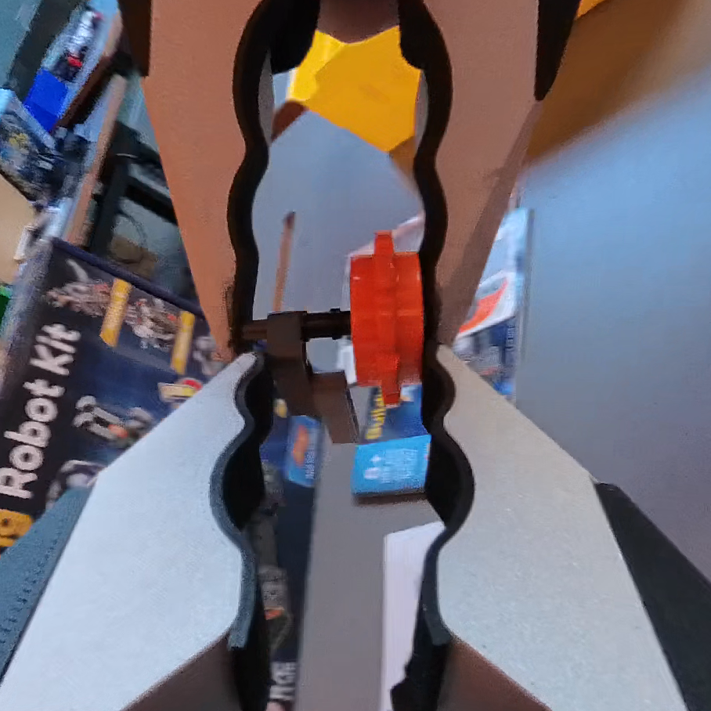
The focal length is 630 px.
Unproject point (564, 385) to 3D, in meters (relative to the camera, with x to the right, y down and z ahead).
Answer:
(0.113, 0.018, 0.341)

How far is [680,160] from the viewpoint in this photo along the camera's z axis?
348mm

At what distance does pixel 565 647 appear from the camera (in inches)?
2.66

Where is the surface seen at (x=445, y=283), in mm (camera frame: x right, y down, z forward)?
(20, -15, 145)

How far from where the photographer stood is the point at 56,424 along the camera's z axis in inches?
13.52

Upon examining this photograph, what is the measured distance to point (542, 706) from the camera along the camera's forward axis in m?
0.061

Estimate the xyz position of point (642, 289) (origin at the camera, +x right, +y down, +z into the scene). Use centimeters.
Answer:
(14.8, -3.2, 33.0)

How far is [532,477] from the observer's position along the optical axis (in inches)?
3.68

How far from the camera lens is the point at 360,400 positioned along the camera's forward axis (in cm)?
46.1

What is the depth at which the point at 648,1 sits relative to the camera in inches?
16.33

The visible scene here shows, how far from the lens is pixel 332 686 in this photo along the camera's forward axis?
371 mm

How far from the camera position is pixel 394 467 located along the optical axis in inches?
15.82
